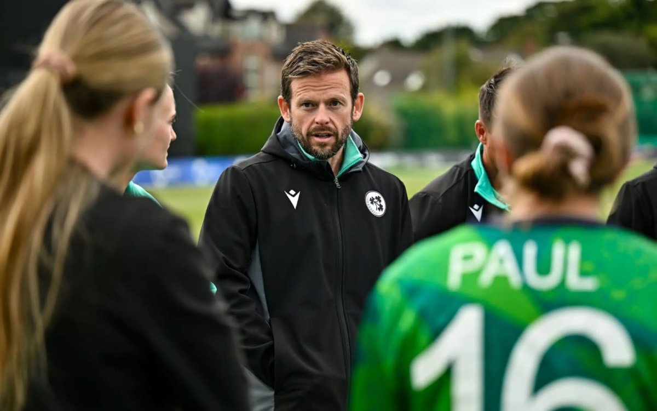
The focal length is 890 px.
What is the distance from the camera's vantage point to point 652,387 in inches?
72.4

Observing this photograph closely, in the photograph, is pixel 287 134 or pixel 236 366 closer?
pixel 236 366

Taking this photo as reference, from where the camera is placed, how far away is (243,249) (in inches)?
160

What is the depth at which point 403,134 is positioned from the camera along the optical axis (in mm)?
47812

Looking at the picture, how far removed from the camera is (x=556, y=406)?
6.08 feet

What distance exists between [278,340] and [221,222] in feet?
1.97

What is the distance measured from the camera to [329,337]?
3.99m

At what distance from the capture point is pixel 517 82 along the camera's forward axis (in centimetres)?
196

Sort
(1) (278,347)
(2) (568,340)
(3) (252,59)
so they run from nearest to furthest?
(2) (568,340) < (1) (278,347) < (3) (252,59)

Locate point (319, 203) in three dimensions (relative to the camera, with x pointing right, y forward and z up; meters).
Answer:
(-0.04, 4.20, 0.01)

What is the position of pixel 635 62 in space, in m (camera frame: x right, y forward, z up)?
(17.93, 52.22, 8.33)

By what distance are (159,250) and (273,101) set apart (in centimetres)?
4829

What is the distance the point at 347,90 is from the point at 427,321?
2668mm

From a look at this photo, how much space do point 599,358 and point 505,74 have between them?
2.98 metres

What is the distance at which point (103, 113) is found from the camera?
6.71 ft

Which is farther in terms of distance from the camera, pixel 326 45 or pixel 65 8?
pixel 326 45

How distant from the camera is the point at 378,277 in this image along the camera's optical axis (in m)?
4.16

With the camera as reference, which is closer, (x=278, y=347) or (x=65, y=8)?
(x=65, y=8)

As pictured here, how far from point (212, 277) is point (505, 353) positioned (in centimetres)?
72

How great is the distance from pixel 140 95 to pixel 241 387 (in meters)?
0.71

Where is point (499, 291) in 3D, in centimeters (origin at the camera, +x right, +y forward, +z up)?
(36, 189, -18)

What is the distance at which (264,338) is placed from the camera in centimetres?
396

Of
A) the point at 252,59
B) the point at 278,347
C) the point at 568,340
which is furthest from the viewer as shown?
the point at 252,59
